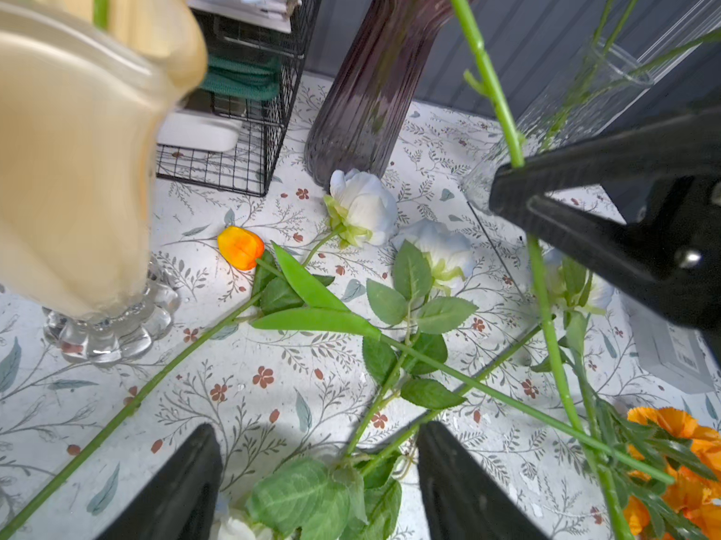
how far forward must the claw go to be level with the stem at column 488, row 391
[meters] Estimated 0.143 m.
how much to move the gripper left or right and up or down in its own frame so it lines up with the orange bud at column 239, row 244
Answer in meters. It's 0.071 m to the left and 0.032 m down.
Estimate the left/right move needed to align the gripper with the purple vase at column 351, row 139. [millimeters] 38 mm to the right, roughly.
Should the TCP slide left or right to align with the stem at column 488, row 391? The answer is right.
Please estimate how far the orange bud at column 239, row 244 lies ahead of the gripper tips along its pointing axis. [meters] Something like 0.206 m.
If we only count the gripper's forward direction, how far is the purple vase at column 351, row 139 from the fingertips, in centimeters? 29.1 cm forward.
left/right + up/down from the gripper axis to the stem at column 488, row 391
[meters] To line the gripper up with the stem at column 488, row 391 in its own frame, it should move 0.158 m to the right and 0.143 m down.
